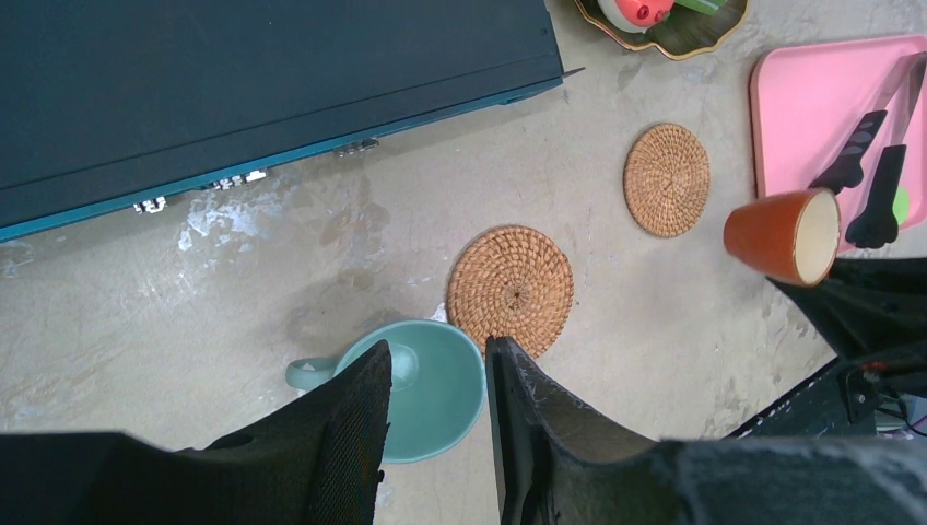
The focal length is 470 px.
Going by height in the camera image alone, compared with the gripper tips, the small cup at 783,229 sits higher.
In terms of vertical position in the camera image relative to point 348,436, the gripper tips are further up.
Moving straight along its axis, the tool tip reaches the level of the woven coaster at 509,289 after 14.6cm.
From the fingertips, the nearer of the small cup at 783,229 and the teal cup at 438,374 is the teal cup.
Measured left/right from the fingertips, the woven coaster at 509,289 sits 3.8cm right.
